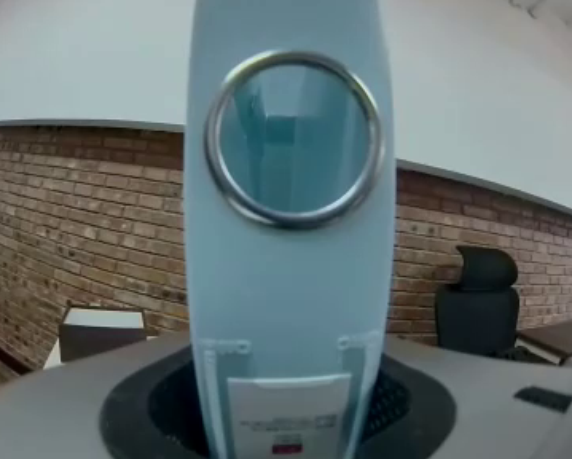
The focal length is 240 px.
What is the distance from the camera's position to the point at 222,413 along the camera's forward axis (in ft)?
0.214

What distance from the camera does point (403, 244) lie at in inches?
36.53

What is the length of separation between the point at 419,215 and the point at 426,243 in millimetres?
116

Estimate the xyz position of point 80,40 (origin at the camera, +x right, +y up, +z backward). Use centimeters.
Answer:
(-93.7, 85.2, -67.9)

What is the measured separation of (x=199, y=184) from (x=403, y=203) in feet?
3.309

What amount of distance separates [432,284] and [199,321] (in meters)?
1.105

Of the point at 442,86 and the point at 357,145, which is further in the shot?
the point at 442,86

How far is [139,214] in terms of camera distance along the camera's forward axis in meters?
0.858

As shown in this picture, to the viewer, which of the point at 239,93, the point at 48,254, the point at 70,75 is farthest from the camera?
the point at 48,254

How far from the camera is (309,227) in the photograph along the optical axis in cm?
5.9

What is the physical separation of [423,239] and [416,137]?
41.2cm

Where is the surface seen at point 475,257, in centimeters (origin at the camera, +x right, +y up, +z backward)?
(68.6, -11.2, -75.6)

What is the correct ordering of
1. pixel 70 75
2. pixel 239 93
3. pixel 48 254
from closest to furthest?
pixel 239 93 < pixel 70 75 < pixel 48 254

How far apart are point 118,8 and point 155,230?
106.2 centimetres

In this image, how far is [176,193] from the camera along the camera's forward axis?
0.868 metres

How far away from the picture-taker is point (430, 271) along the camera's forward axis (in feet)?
3.068

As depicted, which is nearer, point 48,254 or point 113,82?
point 113,82

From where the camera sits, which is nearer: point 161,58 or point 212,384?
point 212,384

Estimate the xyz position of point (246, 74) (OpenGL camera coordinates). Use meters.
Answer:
(-0.010, 0.039, -0.052)

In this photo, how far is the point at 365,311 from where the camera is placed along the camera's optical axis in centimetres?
6.4

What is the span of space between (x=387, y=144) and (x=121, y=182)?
3.519ft

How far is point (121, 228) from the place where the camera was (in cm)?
85.3

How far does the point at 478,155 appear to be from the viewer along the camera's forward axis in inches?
31.81
